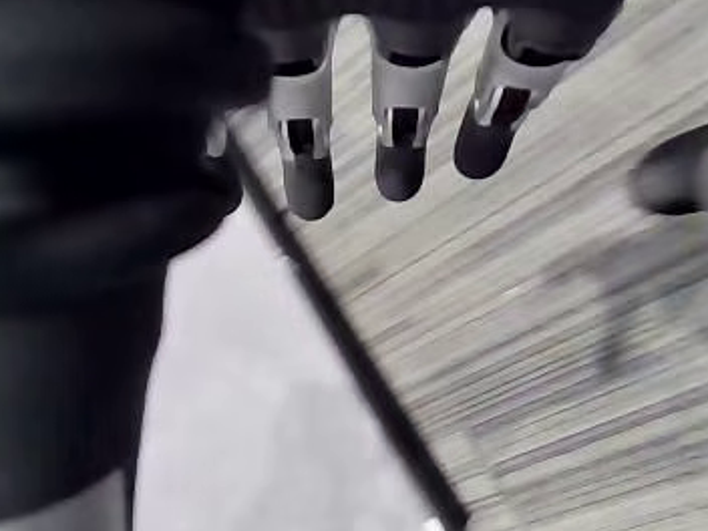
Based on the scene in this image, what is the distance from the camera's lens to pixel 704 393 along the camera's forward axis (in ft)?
1.851

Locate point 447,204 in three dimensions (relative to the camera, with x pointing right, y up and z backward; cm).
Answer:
(10.1, 6.5, -66.5)

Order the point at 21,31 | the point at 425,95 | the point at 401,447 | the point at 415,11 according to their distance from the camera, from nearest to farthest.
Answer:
the point at 21,31 < the point at 415,11 < the point at 425,95 < the point at 401,447

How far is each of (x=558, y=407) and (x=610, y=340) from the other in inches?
3.49

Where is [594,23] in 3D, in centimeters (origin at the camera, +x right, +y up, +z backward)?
(3.5, 3.5, -9.2)

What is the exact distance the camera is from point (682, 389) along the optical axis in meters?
0.572

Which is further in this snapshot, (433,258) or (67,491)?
(433,258)

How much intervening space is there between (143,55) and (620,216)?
1.979ft

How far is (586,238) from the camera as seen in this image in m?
0.603

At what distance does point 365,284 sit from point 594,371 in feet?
0.882

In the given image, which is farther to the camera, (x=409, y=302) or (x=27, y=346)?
(x=409, y=302)

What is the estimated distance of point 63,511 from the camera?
0.190 ft

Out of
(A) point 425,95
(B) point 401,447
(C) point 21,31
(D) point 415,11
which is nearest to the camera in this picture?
(C) point 21,31

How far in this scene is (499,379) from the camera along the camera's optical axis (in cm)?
65.8

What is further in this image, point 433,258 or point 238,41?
point 433,258

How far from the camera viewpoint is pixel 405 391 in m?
0.710

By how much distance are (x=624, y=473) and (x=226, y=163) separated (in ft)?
2.137

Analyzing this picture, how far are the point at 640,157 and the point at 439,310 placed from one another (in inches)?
9.81

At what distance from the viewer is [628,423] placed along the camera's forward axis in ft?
1.962

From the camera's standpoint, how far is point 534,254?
63.0 centimetres

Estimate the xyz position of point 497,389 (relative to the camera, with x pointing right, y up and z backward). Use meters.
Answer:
(0.158, -0.136, -0.660)

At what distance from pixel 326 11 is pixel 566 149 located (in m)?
0.587

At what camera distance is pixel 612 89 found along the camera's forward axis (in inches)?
23.25
